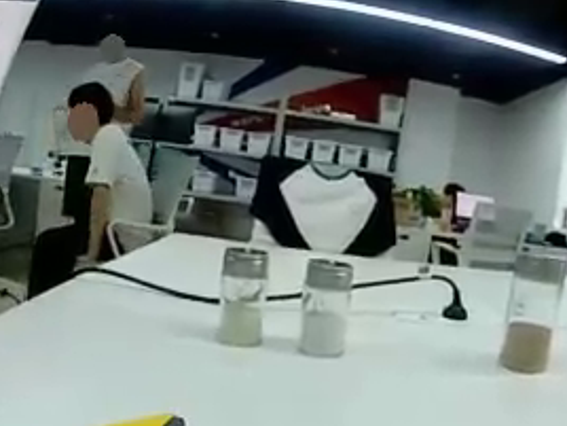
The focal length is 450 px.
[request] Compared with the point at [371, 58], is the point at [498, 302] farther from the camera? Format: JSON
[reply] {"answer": false}
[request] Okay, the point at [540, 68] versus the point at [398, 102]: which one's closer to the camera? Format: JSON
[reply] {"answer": "point at [540, 68]"}
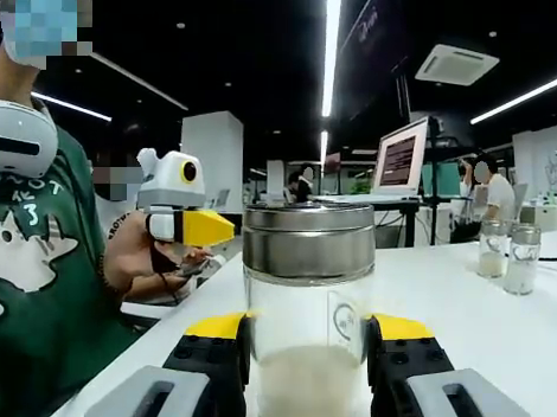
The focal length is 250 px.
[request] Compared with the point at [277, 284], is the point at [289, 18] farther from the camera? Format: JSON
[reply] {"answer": true}
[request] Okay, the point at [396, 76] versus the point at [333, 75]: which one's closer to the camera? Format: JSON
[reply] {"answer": "point at [396, 76]"}
